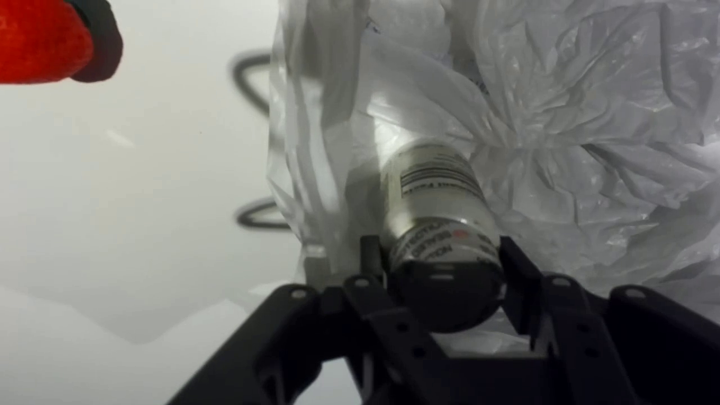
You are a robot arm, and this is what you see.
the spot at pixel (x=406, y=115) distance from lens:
190 mm
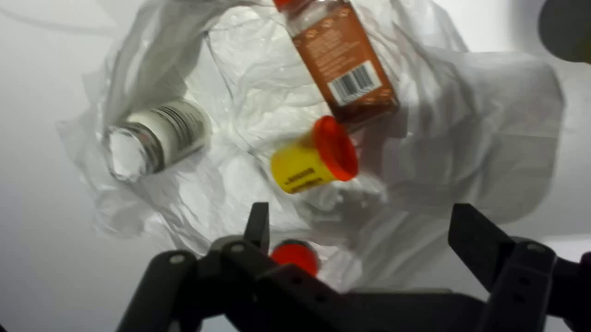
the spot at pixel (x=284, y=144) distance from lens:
282 mm
